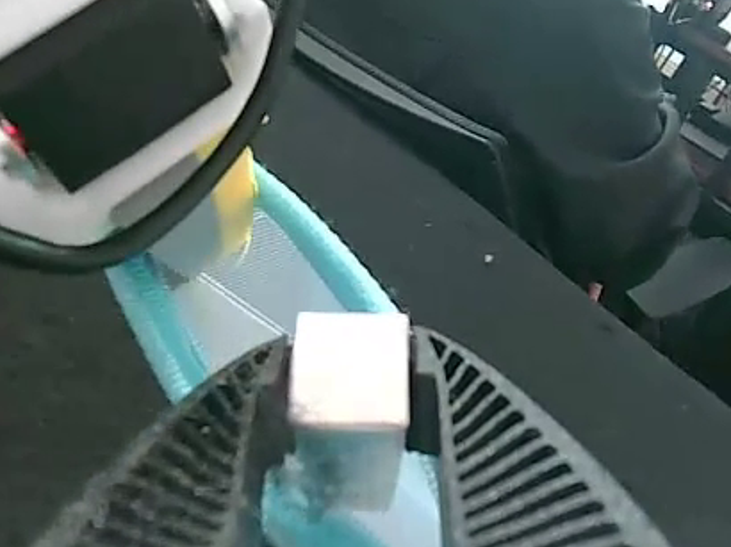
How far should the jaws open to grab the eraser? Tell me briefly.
Measured across, the eraser comes to 18 mm.
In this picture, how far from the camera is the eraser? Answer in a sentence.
The distance from the camera to the eraser comes out to 122 mm.
